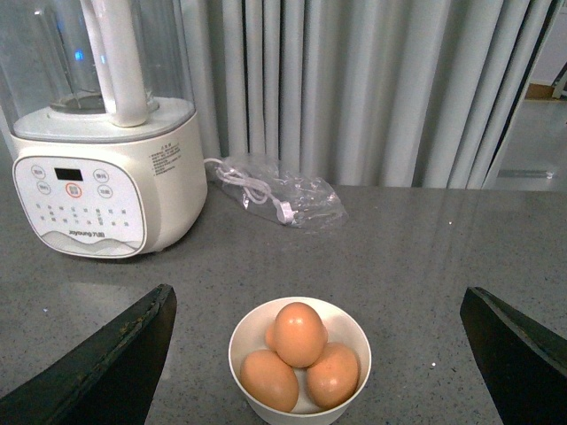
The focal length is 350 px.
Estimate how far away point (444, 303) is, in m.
0.41
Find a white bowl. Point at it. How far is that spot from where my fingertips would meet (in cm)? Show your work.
Where the fingertips would meet: at (311, 296), depth: about 10.0 cm
White bowl: at (246, 340), depth: about 31.4 cm
Ahead = object depth - fingertip depth = 31.4 - 10.0 = 21.4 cm
Right of the fingertips: about -4.1 cm
Down from the fingertips: about 8.8 cm
Straight-line distance = sqrt(ahead^2 + right^2 + down^2) = sqrt(21.4^2 + (-4.1)^2 + 8.8^2) = 23.5 cm
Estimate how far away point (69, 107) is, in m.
0.42
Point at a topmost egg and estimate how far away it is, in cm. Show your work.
Pixel: (299, 332)
Opposite edges: (300, 302), (300, 367)
Size in pixels = 367 - 302 = 65 px
Physical size: about 5.0 cm
Depth = focal length * physical size / size in pixels = 350 * 5.0 / 65 = 26.9 cm
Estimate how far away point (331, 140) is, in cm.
66.7
